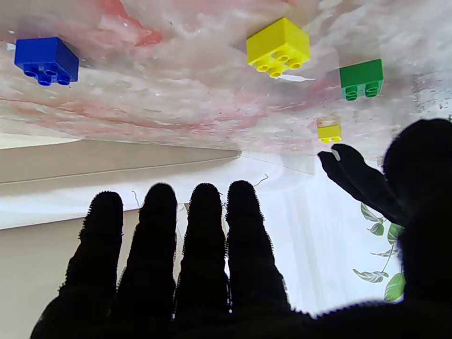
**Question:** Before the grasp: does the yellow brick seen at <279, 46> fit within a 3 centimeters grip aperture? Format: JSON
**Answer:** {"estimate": false}

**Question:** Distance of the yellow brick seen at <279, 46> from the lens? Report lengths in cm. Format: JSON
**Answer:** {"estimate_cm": 17}

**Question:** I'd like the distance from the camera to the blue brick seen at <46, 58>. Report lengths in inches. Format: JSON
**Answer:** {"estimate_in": 7}

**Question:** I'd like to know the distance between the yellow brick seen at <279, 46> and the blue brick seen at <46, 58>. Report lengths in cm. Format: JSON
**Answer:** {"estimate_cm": 16}

